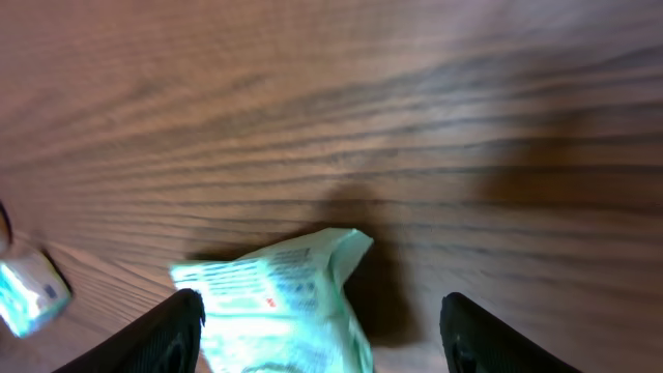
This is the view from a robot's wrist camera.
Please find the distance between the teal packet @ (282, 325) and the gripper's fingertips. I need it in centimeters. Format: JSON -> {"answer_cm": 6.4}
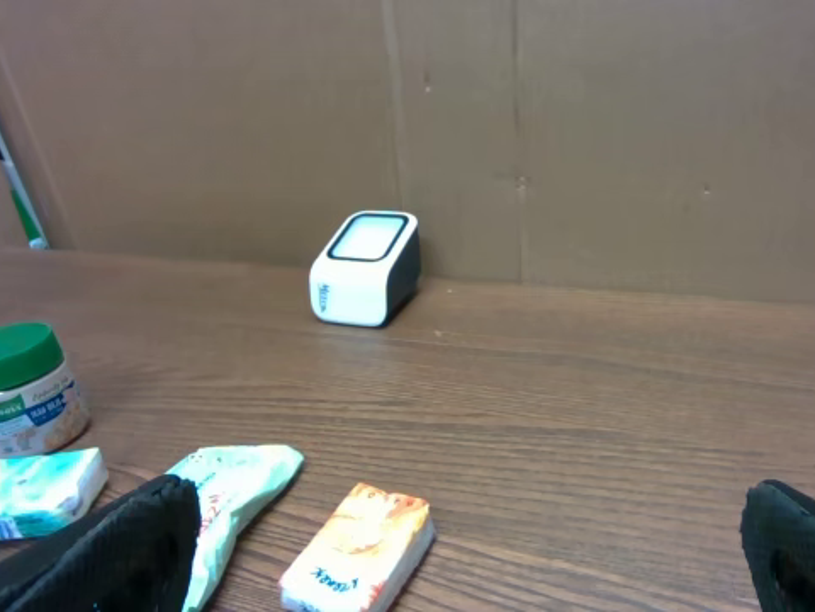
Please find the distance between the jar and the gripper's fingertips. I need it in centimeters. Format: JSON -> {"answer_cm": 42.5}
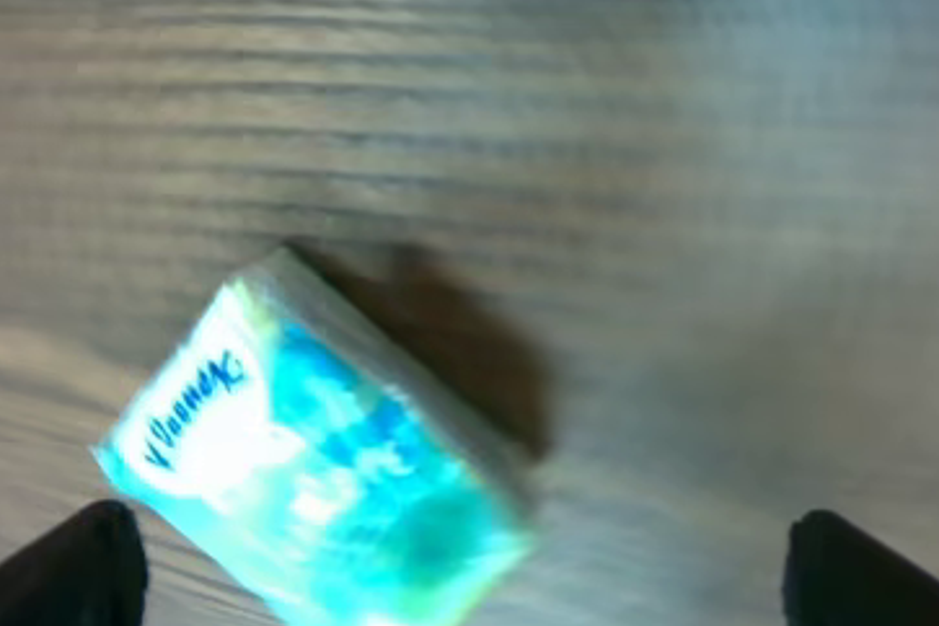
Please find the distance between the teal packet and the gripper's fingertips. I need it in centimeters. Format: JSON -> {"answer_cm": 6.5}
